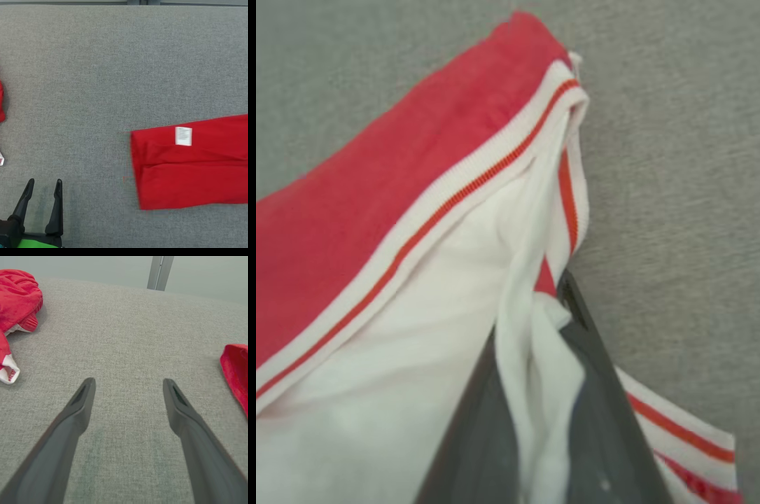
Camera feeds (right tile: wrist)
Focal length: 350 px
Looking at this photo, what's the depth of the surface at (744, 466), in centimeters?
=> about 9.7 centimeters
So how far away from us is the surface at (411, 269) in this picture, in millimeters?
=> about 123 millimeters
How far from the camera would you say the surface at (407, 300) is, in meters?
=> about 0.123 meters
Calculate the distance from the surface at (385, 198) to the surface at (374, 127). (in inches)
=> about 1.2 inches
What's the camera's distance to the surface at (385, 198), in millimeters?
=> about 131 millimeters
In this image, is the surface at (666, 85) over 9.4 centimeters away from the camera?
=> yes
